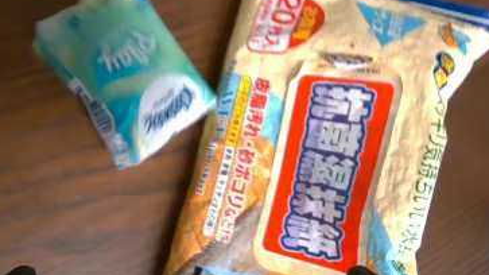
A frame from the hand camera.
(1) Would you mind estimating how wide the teal pouch at <107, 43> is?
A) 1cm
B) 2cm
C) 10cm
D) 5cm
Solution: D) 5cm
(2) What is the depth value of the teal pouch at <107, 43>?
A) 18cm
B) 9cm
C) 4cm
Solution: A) 18cm
(3) The teal pouch at <107, 43>, length end to end?
A) 3cm
B) 7cm
Solution: B) 7cm
